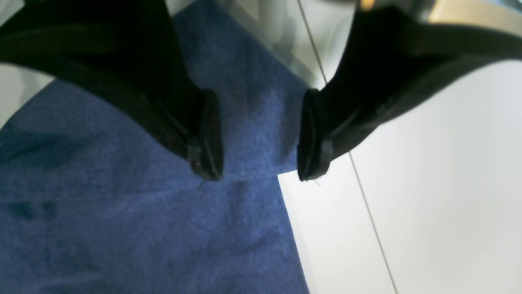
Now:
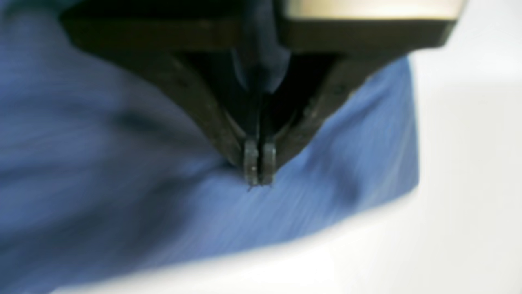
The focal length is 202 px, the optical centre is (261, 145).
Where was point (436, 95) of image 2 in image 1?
[501, 223]
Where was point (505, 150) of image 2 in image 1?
out of view
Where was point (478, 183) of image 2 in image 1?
out of view
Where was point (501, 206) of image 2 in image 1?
out of view
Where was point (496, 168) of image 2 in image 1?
out of view
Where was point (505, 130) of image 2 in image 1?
out of view
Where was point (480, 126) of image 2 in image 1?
out of view
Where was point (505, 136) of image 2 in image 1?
out of view
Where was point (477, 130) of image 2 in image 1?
out of view
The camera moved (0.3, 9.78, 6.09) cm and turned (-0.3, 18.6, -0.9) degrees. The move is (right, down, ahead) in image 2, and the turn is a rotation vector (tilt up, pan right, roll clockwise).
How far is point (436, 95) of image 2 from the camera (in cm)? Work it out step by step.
Match in image 1: (501, 223)
Lens distortion: too large to triangulate
Depth by eye ≈ 15.3 cm
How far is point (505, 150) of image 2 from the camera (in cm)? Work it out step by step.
Match in image 1: out of view, so can't triangulate
Depth by eye ≈ 17.6 cm
